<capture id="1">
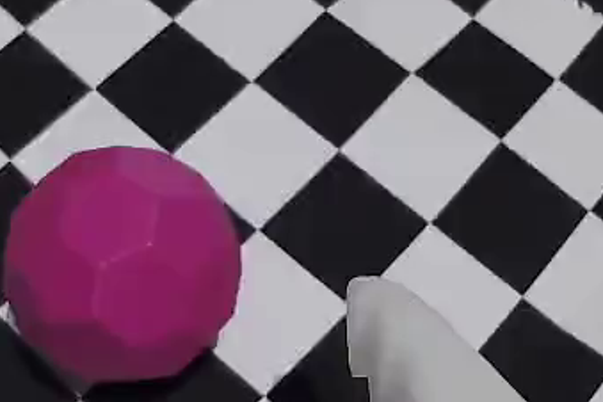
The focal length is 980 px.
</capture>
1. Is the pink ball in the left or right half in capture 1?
Left.
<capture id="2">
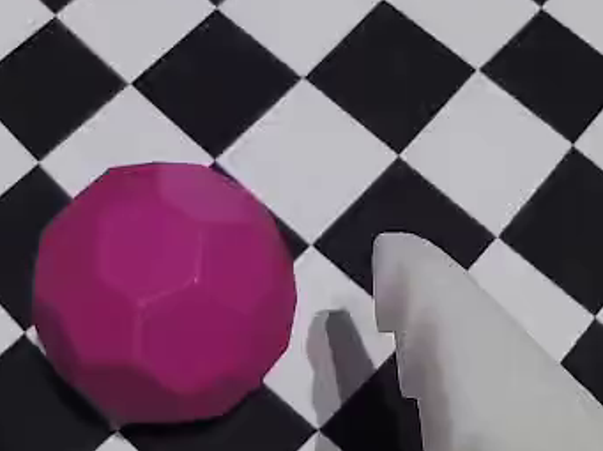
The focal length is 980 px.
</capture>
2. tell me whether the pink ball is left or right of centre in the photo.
Left.
